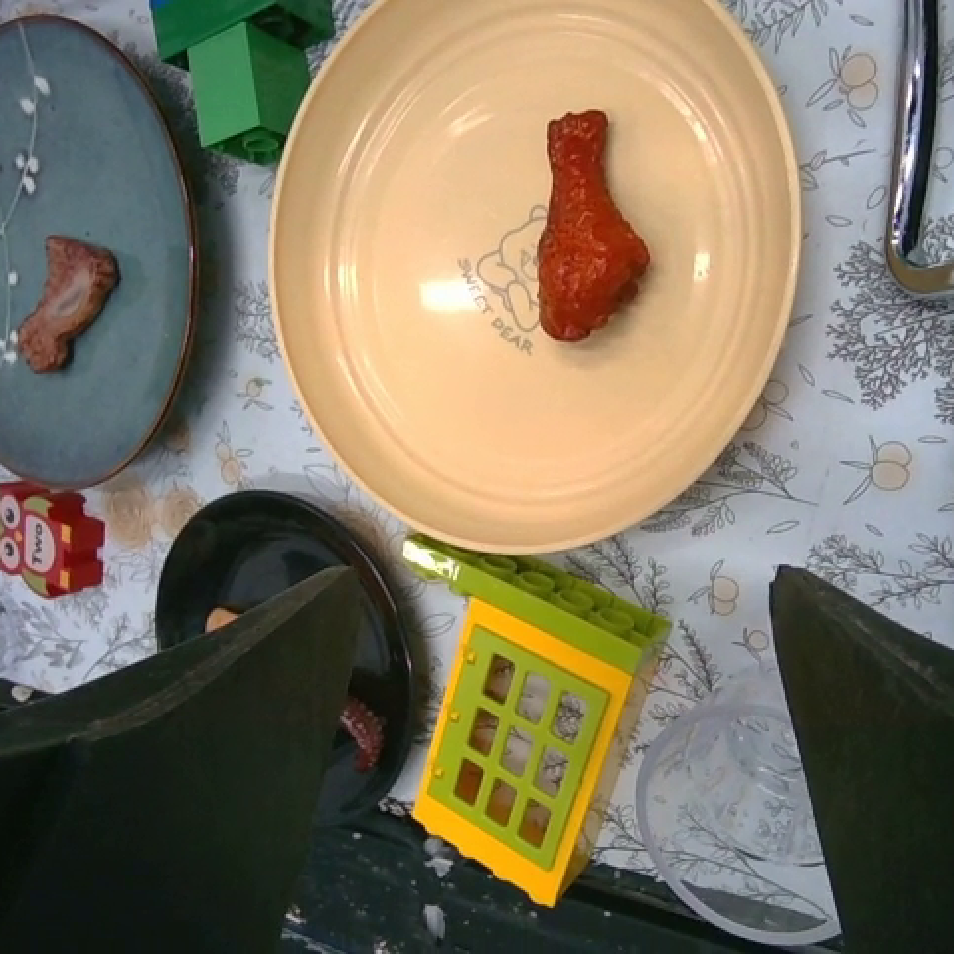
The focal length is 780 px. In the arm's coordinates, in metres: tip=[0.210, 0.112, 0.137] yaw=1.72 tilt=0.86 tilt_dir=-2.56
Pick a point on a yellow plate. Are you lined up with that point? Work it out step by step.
Yellow plate: pixel (505, 438)
Where the gripper would land if lowered straight down: (733, 507)
Offset right in the picture ≈ -0.083 m
Offset up in the picture ≈ 0.021 m
Picture right, in the arm's axes = (cos(yaw), sin(yaw)) = (cos(1.72), sin(1.72)) = (-0.149, 0.989)
Picture up, in the arm's axes = (-sin(yaw), cos(yaw)) = (-0.989, -0.149)
Move = offset right × picture right + offset up × picture up = -0.083 × (-0.149, 0.989) + 0.021 × (-0.989, -0.149) = (-0.008, -0.085) m
Goal = tip + move = (0.210, 0.112) + (-0.008, -0.085) = (0.202, 0.027) m
Distance to move = √((-0.008)² + (-0.085)²) = 0.085 m
Lined up (within 0.02 m)? 0.085 ≥ 0.02, so no
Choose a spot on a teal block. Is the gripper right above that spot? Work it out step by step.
Teal block: pixel (249, 78)
Where the gripper would land if lowered straight down: (733, 507)
Offset right in the picture ≈ -0.175 m
Offset up in the picture ≈ 0.154 m
Picture right, in the arm's axes = (cos(yaw), sin(yaw)) = (cos(1.72), sin(1.72)) = (-0.149, 0.989)
Picture up, in the arm's axes = (-sin(yaw), cos(yaw)) = (-0.989, -0.149)
Move = offset right × picture right + offset up × picture up = -0.175 × (-0.149, 0.989) + 0.154 × (-0.989, -0.149) = (-0.126, -0.196) m
Goal = tip + move = (0.210, 0.112) + (-0.126, -0.196) = (0.084, -0.084) m
Distance to move = √((-0.126)² + (-0.196)²) = 0.233 m
Lined up (within 0.02 m)? 0.233 ≥ 0.02, so no
